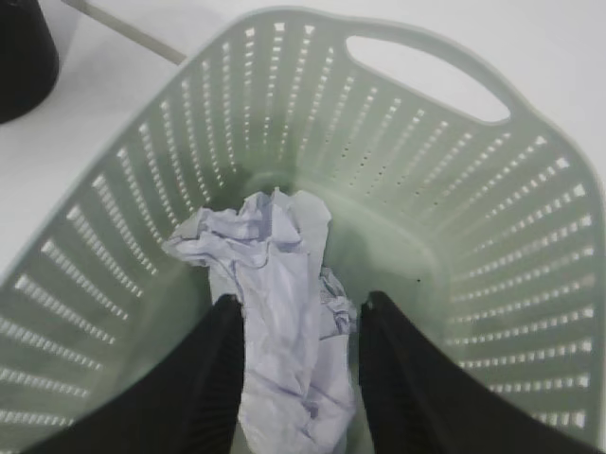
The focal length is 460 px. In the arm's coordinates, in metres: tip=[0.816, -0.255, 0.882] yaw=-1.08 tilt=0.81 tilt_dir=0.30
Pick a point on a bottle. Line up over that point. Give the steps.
Bottle: pixel (28, 51)
Spot straight below the gripper: (266, 332)
Error right in the image: about -0.110 m
Error up in the image: about 0.129 m
Image right, in the arm's axes = (cos(yaw), sin(yaw)) = (cos(-1.08), sin(-1.08)) = (0.471, -0.882)
Image up, in the arm's axes = (-sin(yaw), cos(yaw)) = (0.882, 0.471)
Move = error right * image right + error up * image up = -0.110 * (0.471, -0.882) + 0.129 * (0.882, 0.471) = (0.062, 0.158) m
New position = tip + move = (0.816, -0.255) + (0.062, 0.158) = (0.878, -0.097) m
Length of the move = sqrt(0.062^2 + 0.158^2) = 0.170 m
Lined up to begin with (within 0.02 m)? 0.170 >= 0.02, so no
